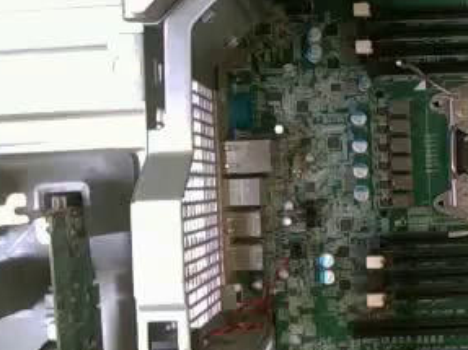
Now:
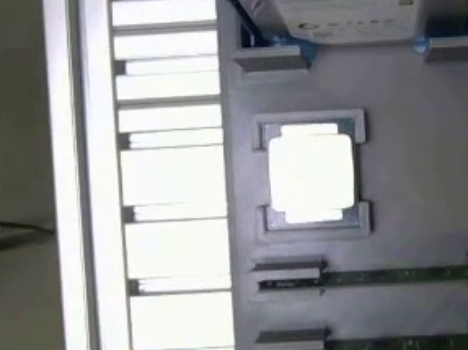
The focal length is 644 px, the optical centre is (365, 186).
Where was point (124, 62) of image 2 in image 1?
out of view
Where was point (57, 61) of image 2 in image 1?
out of view
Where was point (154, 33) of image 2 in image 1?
out of view
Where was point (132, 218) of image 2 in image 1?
out of view
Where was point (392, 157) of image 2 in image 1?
out of view
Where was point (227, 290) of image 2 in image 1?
out of view
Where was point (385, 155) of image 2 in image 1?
out of view
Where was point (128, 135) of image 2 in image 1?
out of view
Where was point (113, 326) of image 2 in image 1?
out of view
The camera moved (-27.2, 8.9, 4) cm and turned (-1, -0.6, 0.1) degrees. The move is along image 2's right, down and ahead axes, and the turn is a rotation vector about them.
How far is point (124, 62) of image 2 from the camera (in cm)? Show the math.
Match in image 1: out of view, so can't triangulate
Depth ≈ 34.9 cm
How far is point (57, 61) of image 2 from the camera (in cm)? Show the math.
Match in image 1: out of view, so can't triangulate
Depth ≈ 34.6 cm
